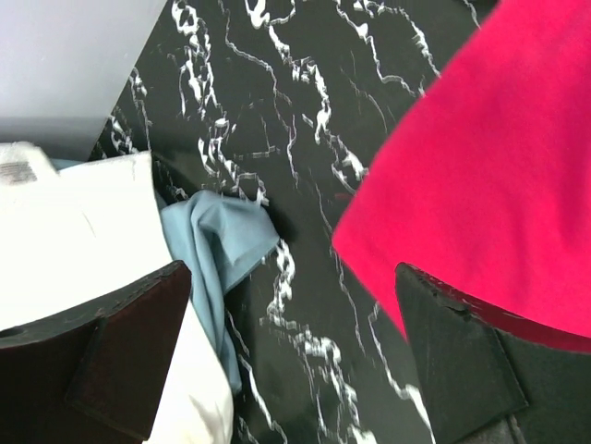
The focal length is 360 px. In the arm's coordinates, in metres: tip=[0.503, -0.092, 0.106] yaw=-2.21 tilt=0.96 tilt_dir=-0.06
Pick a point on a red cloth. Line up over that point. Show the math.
Red cloth: pixel (475, 194)
Going straight down, the gripper lands at: (378, 247)
Gap right in the picture ≈ 0.050 m
Gap up in the picture ≈ 0.032 m
Picture right, in the arm's axes = (cos(yaw), sin(yaw)) = (cos(-2.21), sin(-2.21)) = (-0.597, -0.803)
Picture up, in the arm's axes = (-sin(yaw), cos(yaw)) = (0.803, -0.597)
Move = gap right × picture right + gap up × picture up = 0.050 × (-0.597, -0.803) + 0.032 × (0.803, -0.597) = (-0.004, -0.059) m
New position = tip + move = (0.503, -0.092) + (-0.004, -0.059) = (0.499, -0.151) m
Distance to move = √((-0.004)² + (-0.059)²) = 0.059 m
Already lined up (within 0.02 m)? 0.059 ≥ 0.02, so no
